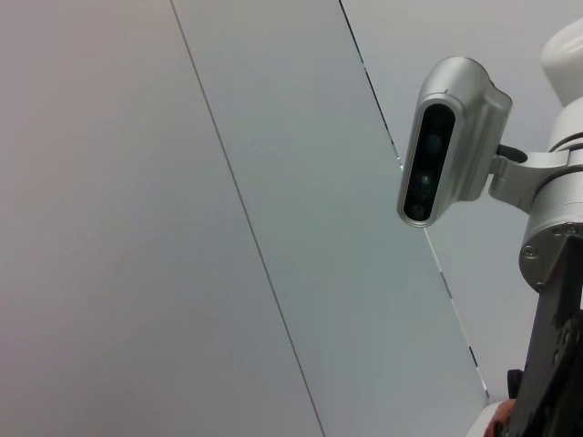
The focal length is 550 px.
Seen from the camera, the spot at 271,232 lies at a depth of 24.2 inches.
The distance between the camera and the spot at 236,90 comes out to 24.8 inches.
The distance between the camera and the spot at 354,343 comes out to 27.0 inches.
